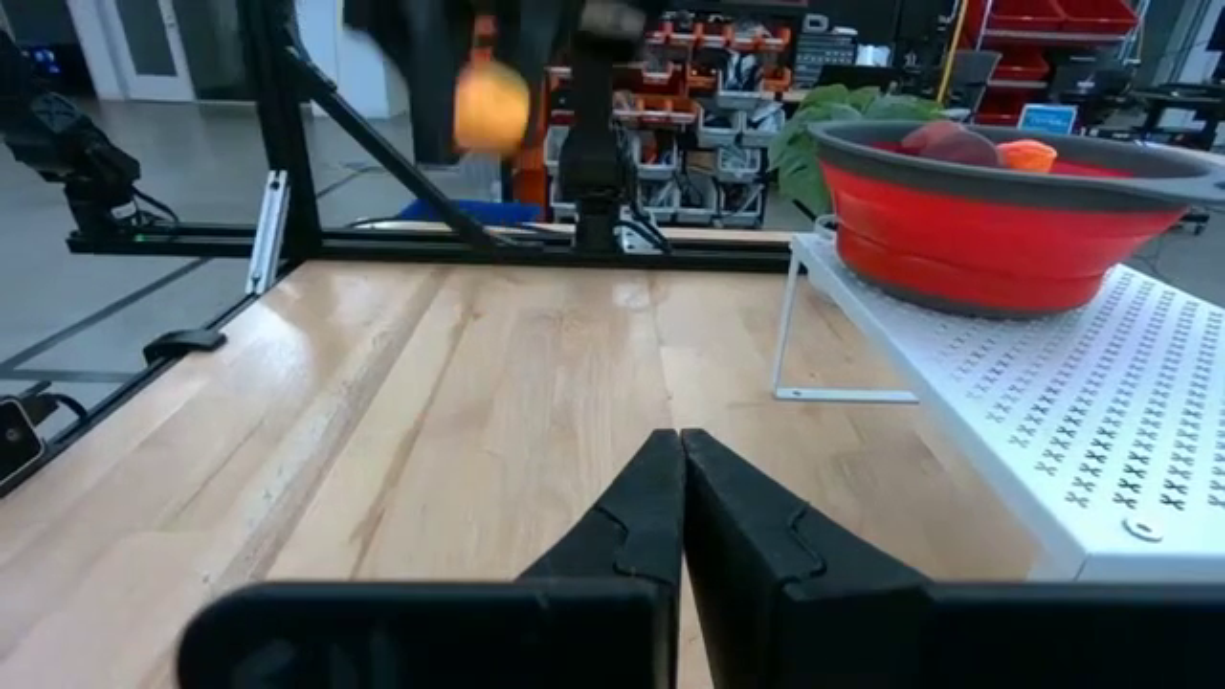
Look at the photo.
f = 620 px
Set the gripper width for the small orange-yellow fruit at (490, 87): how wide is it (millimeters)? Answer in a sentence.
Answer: The span of the small orange-yellow fruit at (490, 87) from edge to edge is 30 millimeters.
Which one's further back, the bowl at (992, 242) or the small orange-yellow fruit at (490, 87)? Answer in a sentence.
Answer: Of the bowl at (992, 242) and the small orange-yellow fruit at (490, 87), the camera is farther from the bowl.
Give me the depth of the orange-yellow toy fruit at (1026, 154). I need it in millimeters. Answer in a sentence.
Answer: The distance from the camera to the orange-yellow toy fruit at (1026, 154) is 345 millimeters.
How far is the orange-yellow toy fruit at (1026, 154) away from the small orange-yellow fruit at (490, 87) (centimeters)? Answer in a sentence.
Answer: distance from the orange-yellow toy fruit at (1026, 154) to the small orange-yellow fruit at (490, 87) is roughly 29.9 centimeters
